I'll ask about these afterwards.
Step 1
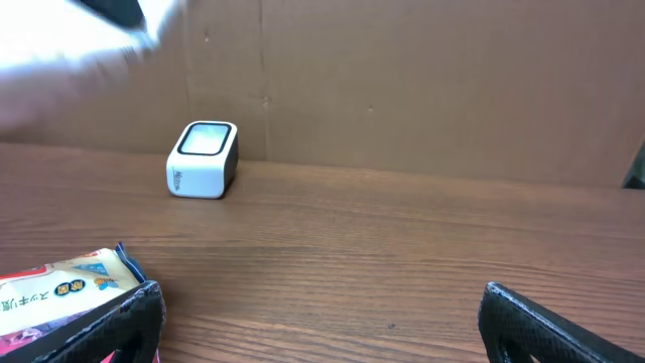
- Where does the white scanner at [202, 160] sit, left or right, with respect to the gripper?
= left
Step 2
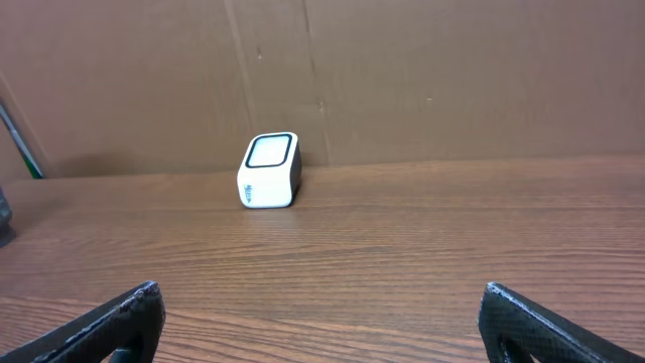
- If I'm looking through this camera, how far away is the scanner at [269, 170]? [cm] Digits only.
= 52.3
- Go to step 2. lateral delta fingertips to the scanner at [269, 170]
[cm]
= left: 8.3
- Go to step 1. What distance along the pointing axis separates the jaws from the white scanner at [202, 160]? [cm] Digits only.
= 38.6
